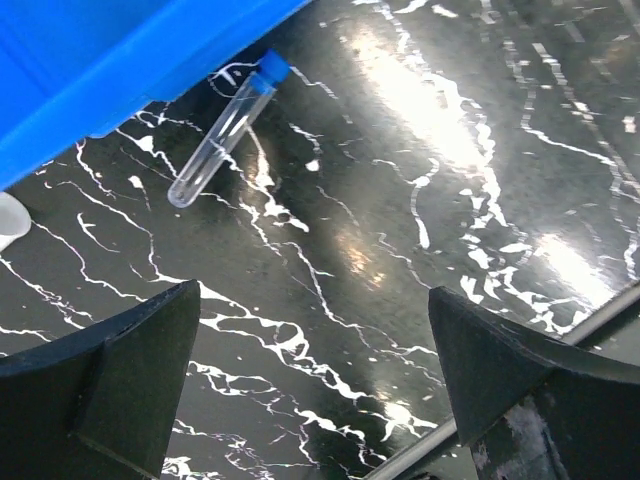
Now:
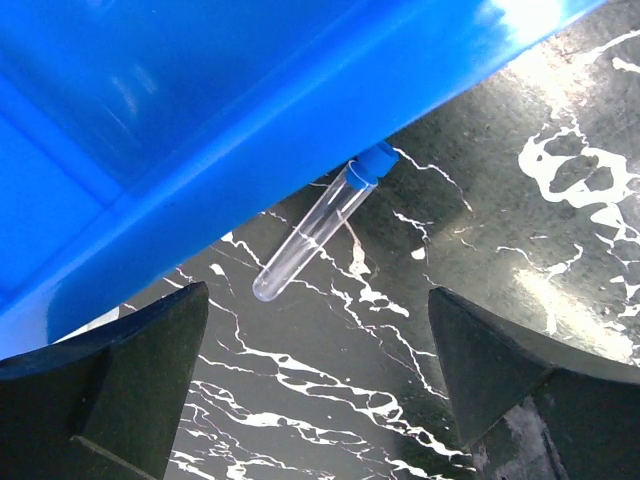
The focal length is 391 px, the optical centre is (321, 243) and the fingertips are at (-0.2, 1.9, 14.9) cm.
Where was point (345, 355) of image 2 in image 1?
[253, 279]
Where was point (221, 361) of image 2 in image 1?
[133, 292]
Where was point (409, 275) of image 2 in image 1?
[306, 187]
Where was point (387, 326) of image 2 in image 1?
[290, 243]
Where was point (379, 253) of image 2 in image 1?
[281, 165]
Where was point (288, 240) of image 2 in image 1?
[199, 148]
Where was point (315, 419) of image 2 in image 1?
[225, 362]
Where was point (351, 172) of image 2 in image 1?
[255, 77]
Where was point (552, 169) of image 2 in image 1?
[407, 91]
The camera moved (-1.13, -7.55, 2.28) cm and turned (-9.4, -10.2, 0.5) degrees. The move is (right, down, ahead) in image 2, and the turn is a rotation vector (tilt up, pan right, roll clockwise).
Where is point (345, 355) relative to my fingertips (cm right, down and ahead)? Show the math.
Same point in image 1: (253, 279)
Lens distortion: small
Without the rotation = (253, 279) rotated by (9.4, 10.2, -0.5) degrees = (324, 215)
Parallax in y = 215 - 355 = -140 px
Pixels from centre = 215 - 243 = -28 px
Depth = (focal length · move down - pixels from centre · move ahead) / parallax = (391 · (-7.55) - (-28) · 2.28) / (-140) = (-2952.05 - (-63.84)) / (-140) = -2888.21 / (-140) = 20.6 cm
Right of the camera = (x - centre x) · depth / focal length = (345 - 321) · 20.6 / 391 = 1.3 cm
Down from the camera = (y - centre y) · depth / focal length = (355 - 243) · 20.6 / 391 = 5.9 cm
From the fingertips = (right, down, depth) - fingertips = (1.3, 5.9, 20.6) - (-0.2, 1.9, 14.9) = (1.5, 4.0, 5.7) cm
Would the fingertips close on that exact spot? no
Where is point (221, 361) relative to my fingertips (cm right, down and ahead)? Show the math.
Same point in image 1: (133, 292)
Lens distortion: small
Without the rotation = (133, 292) rotated by (9.4, 10.2, -0.5) degrees = (214, 228)
Parallax in y = 228 - 361 = -133 px
Pixels from centre = 228 - 243 = -15 px
Depth = (focal length · move down - pixels from centre · move ahead) / parallax = (391 · (-7.55) - (-15) · 2.28) / (-133) = (-2952.05 - (-34.2)) / (-133) = -2917.85 / (-133) = 21.9 cm
Right of the camera = (x - centre x) · depth / focal length = (221 - 321) · 21.9 / 391 = -5.6 cm
Down from the camera = (y - centre y) · depth / focal length = (361 - 243) · 21.9 / 391 = 6.6 cm
From the fingertips = (right, down, depth) - fingertips = (-5.6, 6.6, 21.9) - (-0.2, 1.9, 14.9) = (-5.4, 4.7, 7.0) cm
Would the fingertips close on that exact spot? no
